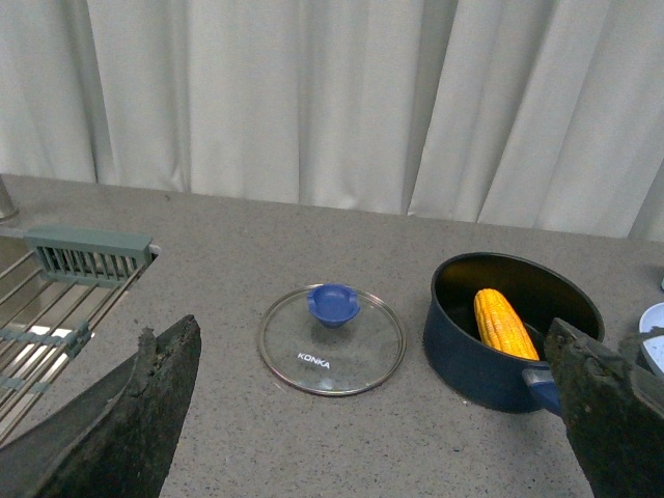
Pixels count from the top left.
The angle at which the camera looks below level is 33°.
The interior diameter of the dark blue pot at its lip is 6.0 inches.
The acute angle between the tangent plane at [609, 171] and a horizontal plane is 90°.
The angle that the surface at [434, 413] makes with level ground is 0°.
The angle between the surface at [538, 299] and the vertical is 0°.
